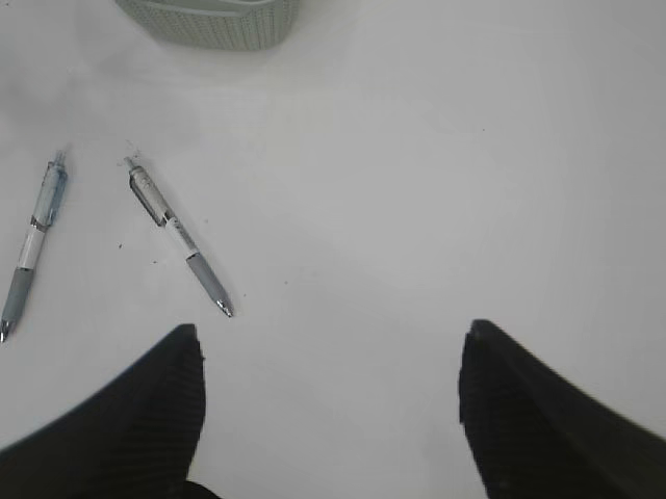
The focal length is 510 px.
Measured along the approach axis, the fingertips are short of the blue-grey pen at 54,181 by 0.29 meters.
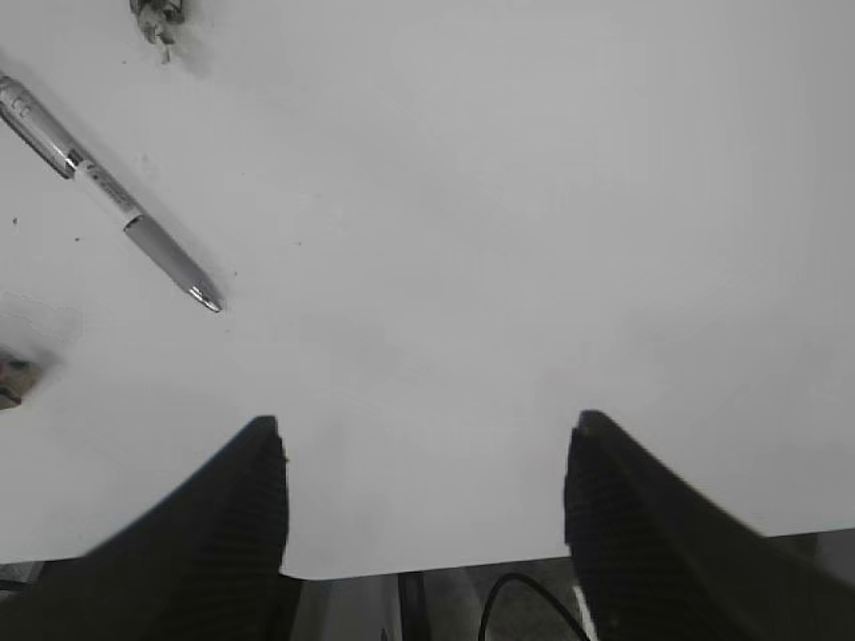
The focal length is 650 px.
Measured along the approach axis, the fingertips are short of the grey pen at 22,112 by 0.21 meters.
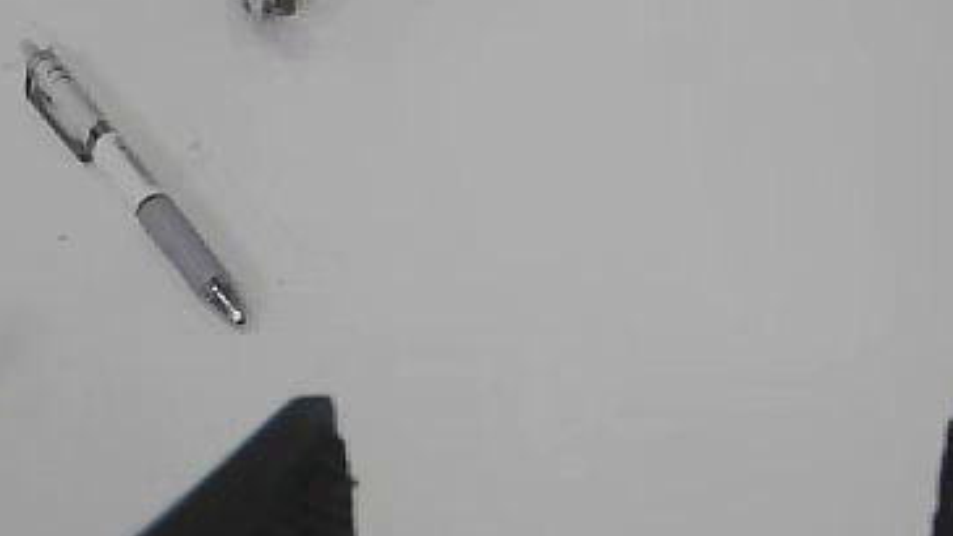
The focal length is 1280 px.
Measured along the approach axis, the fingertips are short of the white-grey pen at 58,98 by 0.31 meters.
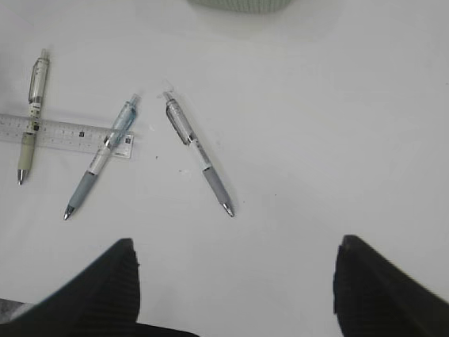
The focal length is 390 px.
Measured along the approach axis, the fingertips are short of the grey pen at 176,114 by 0.30 meters.
